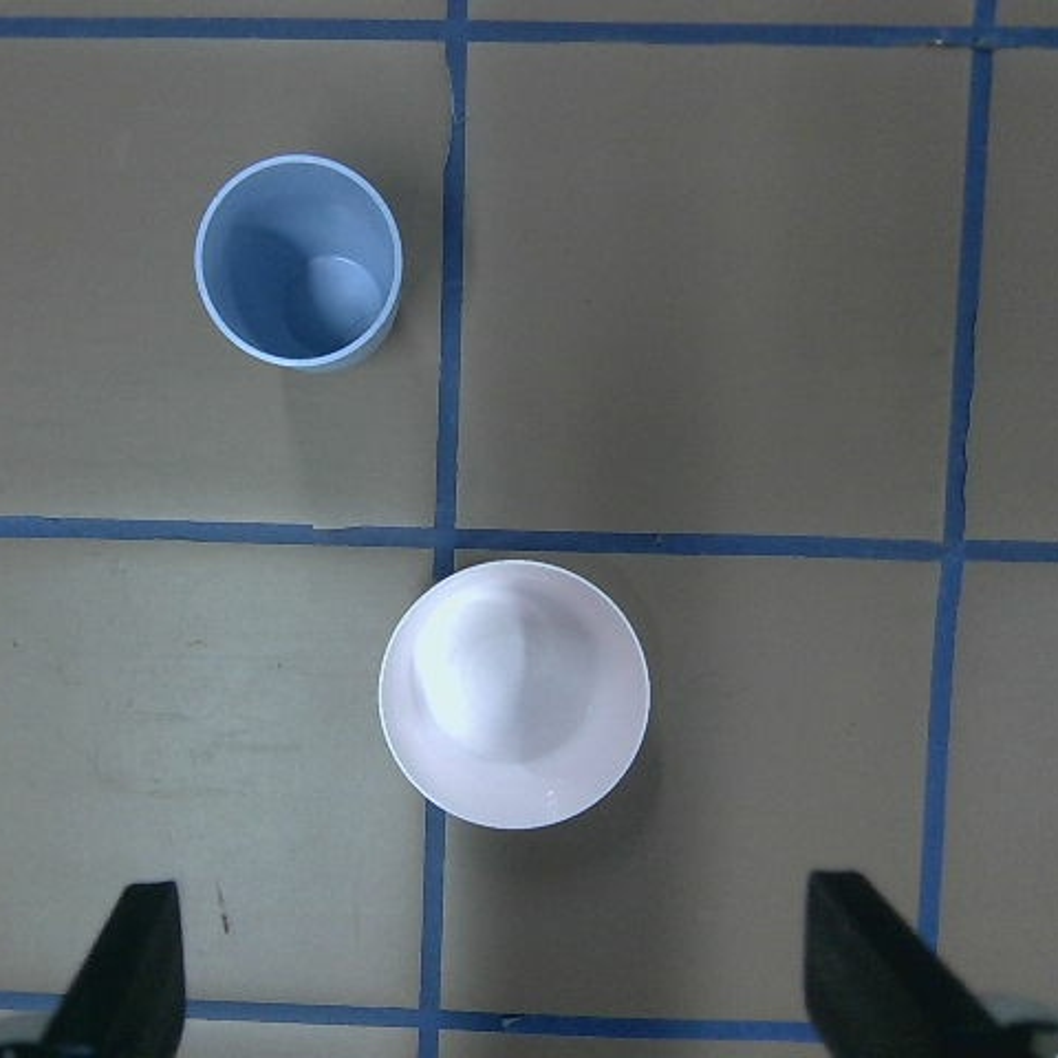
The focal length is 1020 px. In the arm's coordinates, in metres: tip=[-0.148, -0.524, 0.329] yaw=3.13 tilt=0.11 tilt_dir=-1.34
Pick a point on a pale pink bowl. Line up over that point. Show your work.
Pale pink bowl: pixel (514, 695)
Going straight down, the gripper lands at: (458, 649)
Gap right in the image ≈ 0.026 m
Gap up in the image ≈ -0.023 m
Image right, in the arm's axes = (cos(yaw), sin(yaw)) = (cos(3.13), sin(3.13)) = (-1.000, 0.012)
Image up, in the arm's axes = (-sin(yaw), cos(yaw)) = (-0.012, -1.000)
Move = gap right × image right + gap up × image up = 0.026 × (-1.000, 0.012) + (-0.023) × (-0.012, -1.000) = (-0.026, 0.023) m
Goal = tip + move = (-0.148, -0.524) + (-0.026, 0.023) = (-0.174, -0.501) m
Length of the move = √((-0.026)² + 0.023²) = 0.035 m
Lined up already (within 0.02 m)? 0.035 ≥ 0.02, so no
